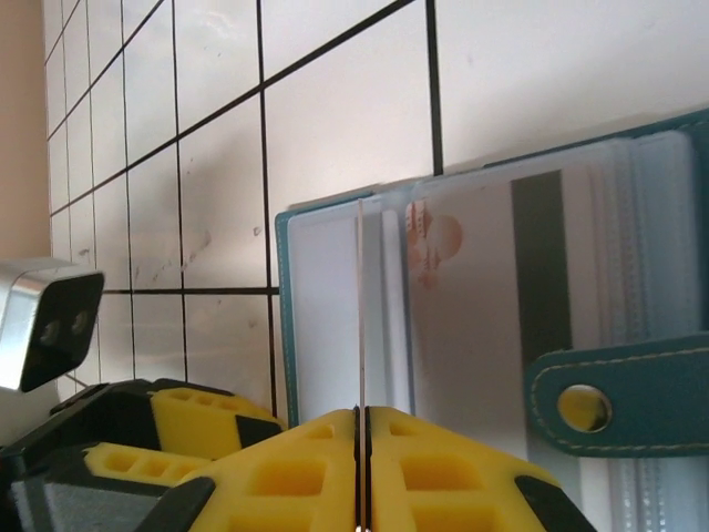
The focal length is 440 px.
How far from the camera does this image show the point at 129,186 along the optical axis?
35.6 centimetres

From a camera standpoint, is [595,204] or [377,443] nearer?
[377,443]

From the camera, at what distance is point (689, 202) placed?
0.092 m

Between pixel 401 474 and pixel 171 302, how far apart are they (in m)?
0.269

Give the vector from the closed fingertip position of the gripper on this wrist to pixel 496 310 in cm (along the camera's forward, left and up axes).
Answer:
(2.7, -3.7, 2.3)

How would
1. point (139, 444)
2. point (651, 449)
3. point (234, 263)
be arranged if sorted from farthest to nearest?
point (234, 263) → point (139, 444) → point (651, 449)

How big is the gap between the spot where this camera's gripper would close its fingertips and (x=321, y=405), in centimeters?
8.3

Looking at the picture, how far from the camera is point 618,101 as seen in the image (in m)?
0.104

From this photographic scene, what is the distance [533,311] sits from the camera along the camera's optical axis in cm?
11.3

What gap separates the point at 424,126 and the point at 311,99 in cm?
6.4

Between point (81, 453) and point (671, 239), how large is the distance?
0.598 feet

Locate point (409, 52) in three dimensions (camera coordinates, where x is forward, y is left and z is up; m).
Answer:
(0.149, -0.019, 0.075)

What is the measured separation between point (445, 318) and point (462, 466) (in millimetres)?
65

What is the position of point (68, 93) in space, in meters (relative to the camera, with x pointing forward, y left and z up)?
(0.490, 0.323, 0.200)

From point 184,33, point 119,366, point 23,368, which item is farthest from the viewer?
point 119,366

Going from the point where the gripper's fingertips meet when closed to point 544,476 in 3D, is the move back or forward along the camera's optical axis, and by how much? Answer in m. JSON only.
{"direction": "back", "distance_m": 0.030}

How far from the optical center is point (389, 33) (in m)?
0.155

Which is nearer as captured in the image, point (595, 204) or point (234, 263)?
point (595, 204)

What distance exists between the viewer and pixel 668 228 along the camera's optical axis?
0.094 m

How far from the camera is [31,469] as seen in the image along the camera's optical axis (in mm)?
140

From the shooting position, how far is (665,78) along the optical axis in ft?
0.322

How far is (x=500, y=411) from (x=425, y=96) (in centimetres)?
10.1

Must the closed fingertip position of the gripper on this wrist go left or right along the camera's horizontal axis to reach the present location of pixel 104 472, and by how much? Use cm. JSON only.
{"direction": "left", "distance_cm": 8.2}

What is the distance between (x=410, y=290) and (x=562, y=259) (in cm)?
4.6

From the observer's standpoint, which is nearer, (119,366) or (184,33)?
(184,33)

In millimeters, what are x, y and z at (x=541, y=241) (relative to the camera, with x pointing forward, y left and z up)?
(112, -48, 8)

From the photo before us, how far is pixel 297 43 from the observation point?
0.193 m
